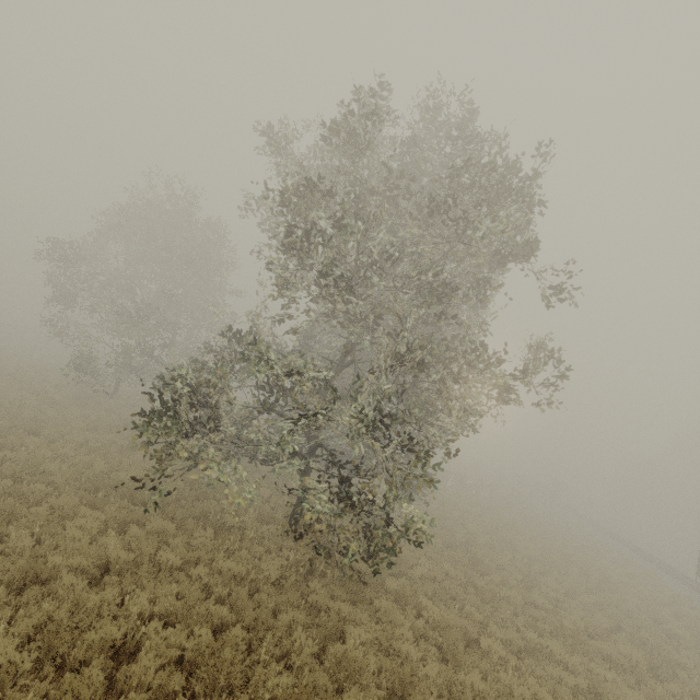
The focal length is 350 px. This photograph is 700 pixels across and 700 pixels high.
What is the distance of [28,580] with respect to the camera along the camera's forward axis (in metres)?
6.41

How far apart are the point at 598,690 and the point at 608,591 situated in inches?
464

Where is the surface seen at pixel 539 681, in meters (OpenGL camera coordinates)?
(4.25, -7.44, -7.84)

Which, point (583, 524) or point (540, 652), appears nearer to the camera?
point (540, 652)

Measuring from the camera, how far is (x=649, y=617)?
1595cm

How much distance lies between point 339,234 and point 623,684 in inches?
576

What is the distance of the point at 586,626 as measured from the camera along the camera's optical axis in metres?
12.8

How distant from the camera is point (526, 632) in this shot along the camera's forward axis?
1040cm

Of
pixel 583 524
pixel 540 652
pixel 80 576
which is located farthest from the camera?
pixel 583 524

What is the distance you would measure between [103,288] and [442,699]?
2951 centimetres

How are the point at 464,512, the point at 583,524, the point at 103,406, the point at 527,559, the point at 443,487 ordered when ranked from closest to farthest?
1. the point at 527,559
2. the point at 103,406
3. the point at 464,512
4. the point at 443,487
5. the point at 583,524

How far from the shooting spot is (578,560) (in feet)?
70.9

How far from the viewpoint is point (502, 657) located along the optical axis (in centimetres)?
918

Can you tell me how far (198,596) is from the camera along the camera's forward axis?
747 centimetres

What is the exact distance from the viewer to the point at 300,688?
221 inches

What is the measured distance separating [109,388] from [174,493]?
20640mm

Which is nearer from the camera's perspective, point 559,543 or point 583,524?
point 559,543

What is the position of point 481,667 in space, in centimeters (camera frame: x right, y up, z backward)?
(319, -769, -847)

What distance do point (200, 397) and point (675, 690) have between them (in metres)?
16.6

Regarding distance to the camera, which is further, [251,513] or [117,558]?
[251,513]

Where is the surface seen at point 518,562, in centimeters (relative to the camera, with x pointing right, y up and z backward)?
(820, -1032, -1698)

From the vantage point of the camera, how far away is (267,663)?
21.9 ft
